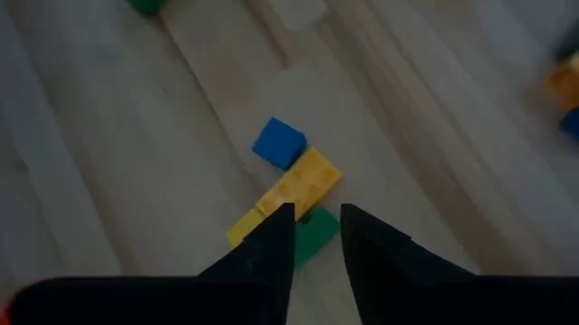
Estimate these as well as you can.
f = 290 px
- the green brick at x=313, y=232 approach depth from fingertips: 7.9 cm
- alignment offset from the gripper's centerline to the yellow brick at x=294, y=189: left 0.9 cm; down 3.9 cm
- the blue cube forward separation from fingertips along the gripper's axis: 11.4 cm
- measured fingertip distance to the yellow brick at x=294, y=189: 11.1 cm
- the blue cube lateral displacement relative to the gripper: left 2.2 cm
